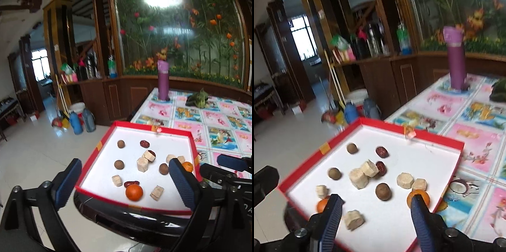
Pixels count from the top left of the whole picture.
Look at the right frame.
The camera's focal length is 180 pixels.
How far apart are the brown round fruit at x=383, y=191 and pixel x=460, y=121 in real space, point to point in cm? Answer in JSON. -> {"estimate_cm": 27.1}
Please tell me the depth of pixel x=332, y=79 as seen from the camera. Use cm. Answer in JSON. -> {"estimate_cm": 210.4}
From this vantage point, how far off is the brown round fruit at x=383, y=191 in cm? Answer in JSON. -> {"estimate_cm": 24.2}
Length of the straight line joining pixel x=319, y=130 and pixel x=470, y=174 in cm? Answer in JSON. -> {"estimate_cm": 216.2}
Is pixel x=319, y=130 more in the foreground than pixel x=470, y=174? Answer in JSON. -> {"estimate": false}
Which has the larger distance to the camera, pixel x=395, y=172 or pixel x=361, y=67? Answer in JSON. -> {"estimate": "pixel x=361, y=67"}
